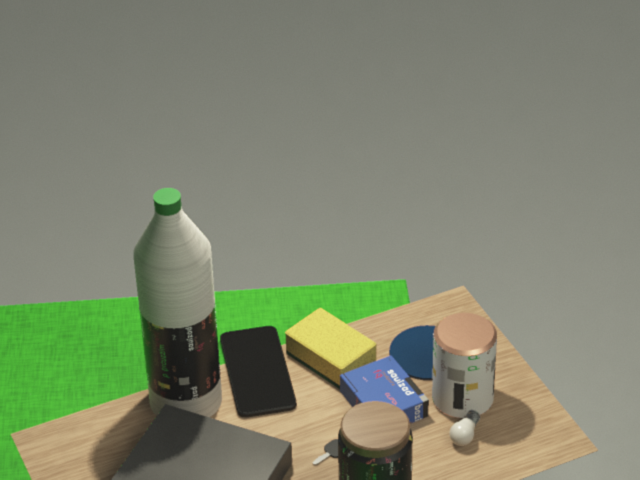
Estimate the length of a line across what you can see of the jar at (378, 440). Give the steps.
Physical span ≈ 8.0 cm
Edge pixels: (338, 440), (412, 440)
Span in the image = 412 - 338 = 74 px
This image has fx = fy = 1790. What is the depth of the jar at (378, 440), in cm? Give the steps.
Distance = focal length × physical span / span in the image = 1790 × 8.0 / 74 = 193.5 cm
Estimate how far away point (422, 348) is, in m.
2.220
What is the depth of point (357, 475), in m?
1.927
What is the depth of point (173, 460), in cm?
203.6
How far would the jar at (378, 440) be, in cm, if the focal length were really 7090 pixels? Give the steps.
Distance = focal length × physical span / span in the image = 7090 × 8.0 / 74 = 766.5 cm
